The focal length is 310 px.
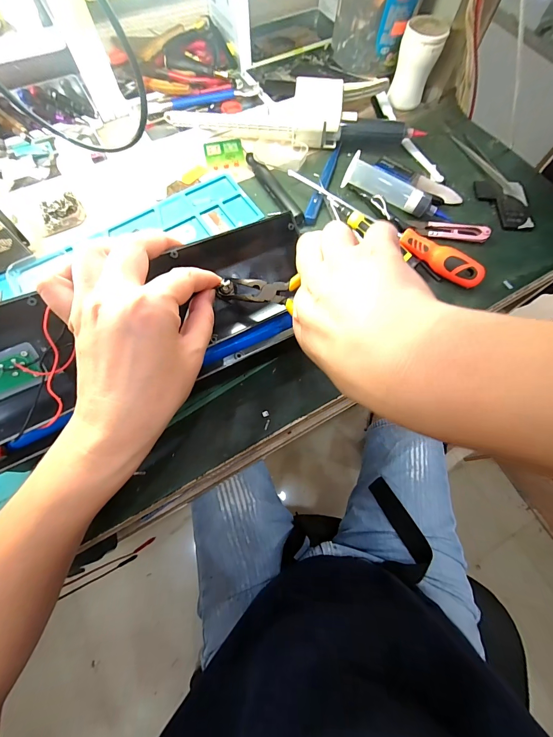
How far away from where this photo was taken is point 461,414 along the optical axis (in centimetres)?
11.7

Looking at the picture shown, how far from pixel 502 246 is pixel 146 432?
43.6 centimetres

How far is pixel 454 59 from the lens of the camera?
1.359 ft

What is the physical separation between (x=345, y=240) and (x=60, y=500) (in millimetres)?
231

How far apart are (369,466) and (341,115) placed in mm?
536

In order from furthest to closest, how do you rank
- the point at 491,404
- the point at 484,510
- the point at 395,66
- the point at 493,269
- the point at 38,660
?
the point at 484,510, the point at 38,660, the point at 395,66, the point at 493,269, the point at 491,404

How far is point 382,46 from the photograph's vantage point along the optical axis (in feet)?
1.41

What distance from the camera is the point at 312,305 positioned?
18.9 centimetres

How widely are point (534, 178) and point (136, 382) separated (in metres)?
0.54

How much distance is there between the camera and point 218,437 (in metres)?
0.29

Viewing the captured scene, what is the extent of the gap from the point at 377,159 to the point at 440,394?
42.9cm

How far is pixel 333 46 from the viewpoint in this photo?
0.46m

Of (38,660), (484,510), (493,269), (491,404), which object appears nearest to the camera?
(491,404)

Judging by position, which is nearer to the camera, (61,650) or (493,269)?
(493,269)

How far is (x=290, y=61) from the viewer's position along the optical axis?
1.600 feet

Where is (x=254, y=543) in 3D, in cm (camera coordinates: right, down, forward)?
(-3.3, 26.9, 48.1)

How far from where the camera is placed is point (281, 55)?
0.48m

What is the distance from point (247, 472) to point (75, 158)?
1.629ft

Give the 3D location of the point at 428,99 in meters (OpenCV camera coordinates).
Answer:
(0.226, -0.398, 0.461)

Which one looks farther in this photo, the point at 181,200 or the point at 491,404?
the point at 181,200

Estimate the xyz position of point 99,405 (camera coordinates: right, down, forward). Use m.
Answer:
(-0.102, 0.021, 0.180)

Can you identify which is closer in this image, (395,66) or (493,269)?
(493,269)

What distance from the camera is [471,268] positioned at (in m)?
0.33
